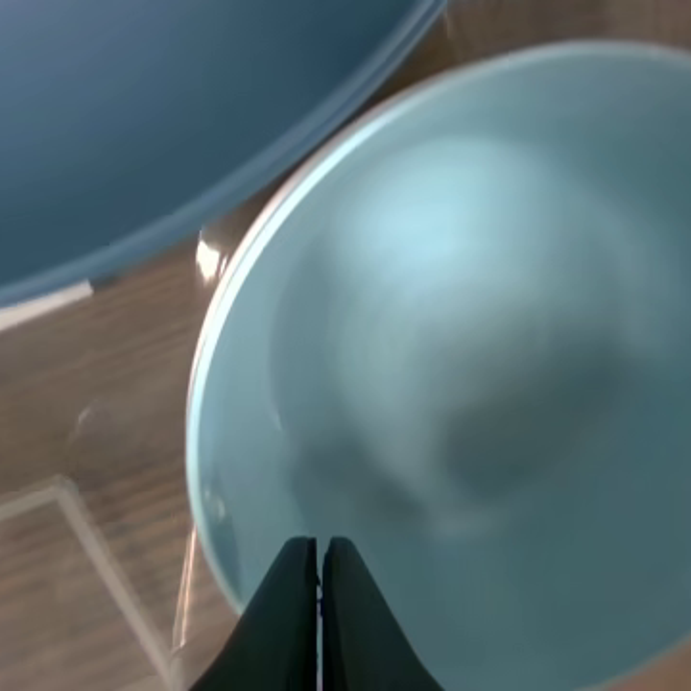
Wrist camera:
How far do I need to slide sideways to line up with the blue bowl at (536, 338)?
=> 5.4 centimetres to the right.
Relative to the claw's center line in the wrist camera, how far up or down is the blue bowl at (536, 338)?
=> 0.4 centimetres up.
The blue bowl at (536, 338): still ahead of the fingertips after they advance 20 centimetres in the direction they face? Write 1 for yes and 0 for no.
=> 0
